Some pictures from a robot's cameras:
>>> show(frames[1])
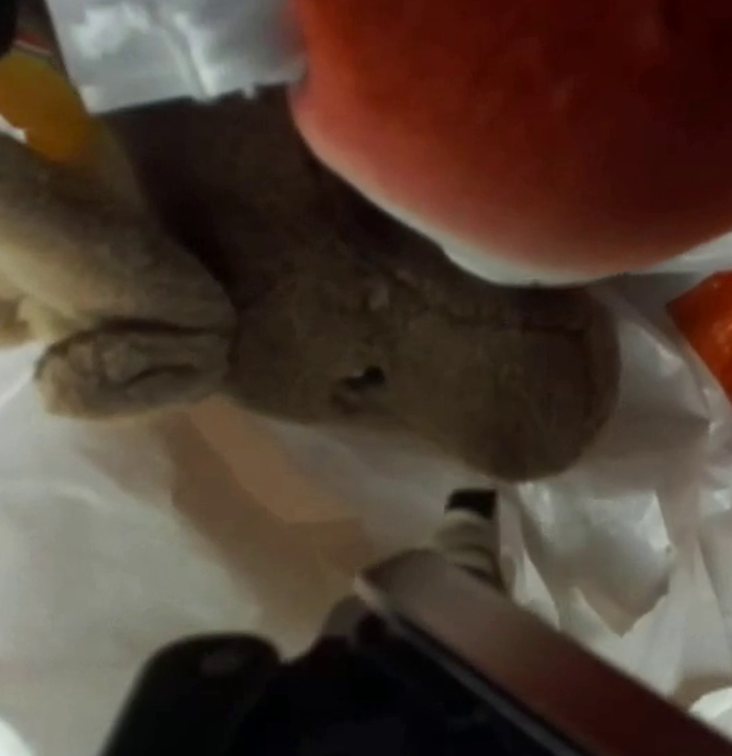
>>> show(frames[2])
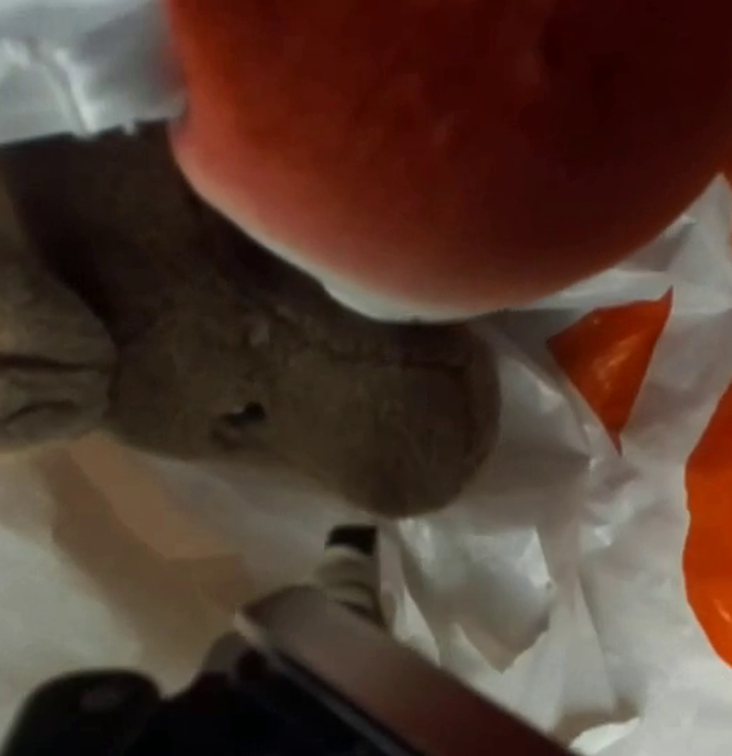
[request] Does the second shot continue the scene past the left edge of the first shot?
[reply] no
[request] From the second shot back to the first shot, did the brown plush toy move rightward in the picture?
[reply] yes
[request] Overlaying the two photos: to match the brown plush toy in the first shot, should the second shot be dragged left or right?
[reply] right
